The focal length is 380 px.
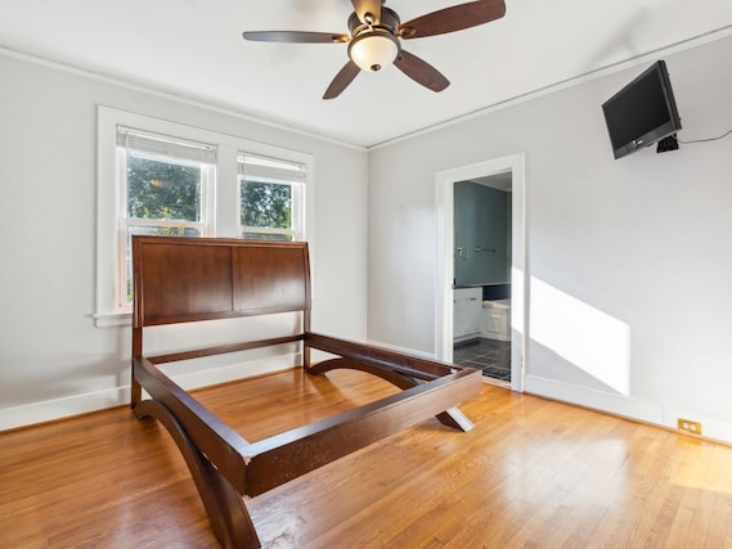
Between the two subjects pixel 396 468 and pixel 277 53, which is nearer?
pixel 396 468

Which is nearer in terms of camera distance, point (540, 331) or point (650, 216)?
point (650, 216)

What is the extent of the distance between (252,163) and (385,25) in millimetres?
2253

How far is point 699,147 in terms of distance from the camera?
7.72 ft

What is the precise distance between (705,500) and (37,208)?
4400 millimetres

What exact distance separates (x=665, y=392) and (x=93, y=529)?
3364 millimetres

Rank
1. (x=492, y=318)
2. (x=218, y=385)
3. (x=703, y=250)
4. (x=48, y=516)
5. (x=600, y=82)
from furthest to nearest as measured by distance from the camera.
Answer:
(x=492, y=318)
(x=218, y=385)
(x=600, y=82)
(x=703, y=250)
(x=48, y=516)

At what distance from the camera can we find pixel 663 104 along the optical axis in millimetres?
2236

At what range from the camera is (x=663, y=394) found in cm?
252

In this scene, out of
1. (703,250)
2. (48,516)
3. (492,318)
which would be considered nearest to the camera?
(48,516)

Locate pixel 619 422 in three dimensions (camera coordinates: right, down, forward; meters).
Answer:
(1.82, 1.06, 2.62)

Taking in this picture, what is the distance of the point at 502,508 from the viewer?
174 centimetres

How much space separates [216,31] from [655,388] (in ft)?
12.4

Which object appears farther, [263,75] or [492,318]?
[492,318]

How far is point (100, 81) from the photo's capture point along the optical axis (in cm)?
303

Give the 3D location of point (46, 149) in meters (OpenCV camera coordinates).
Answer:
(-2.29, -0.90, 2.83)

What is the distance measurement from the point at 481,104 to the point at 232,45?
214 cm

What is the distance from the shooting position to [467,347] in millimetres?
5087

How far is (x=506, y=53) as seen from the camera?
2578 mm

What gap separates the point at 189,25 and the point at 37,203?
168 centimetres

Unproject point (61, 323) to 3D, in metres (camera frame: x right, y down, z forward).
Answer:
(-2.24, 0.36, 2.89)

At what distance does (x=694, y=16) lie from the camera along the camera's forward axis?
215 centimetres

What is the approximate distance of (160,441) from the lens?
2.49 m
